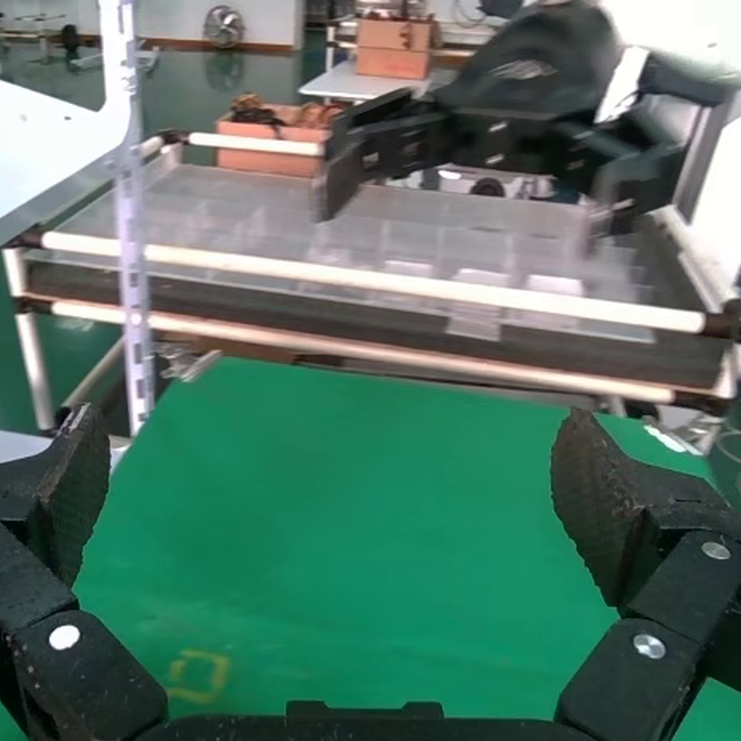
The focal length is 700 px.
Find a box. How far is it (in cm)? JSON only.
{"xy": [396, 43], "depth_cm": 416.9}
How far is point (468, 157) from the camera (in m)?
0.32
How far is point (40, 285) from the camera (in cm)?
114.9
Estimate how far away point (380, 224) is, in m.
1.25
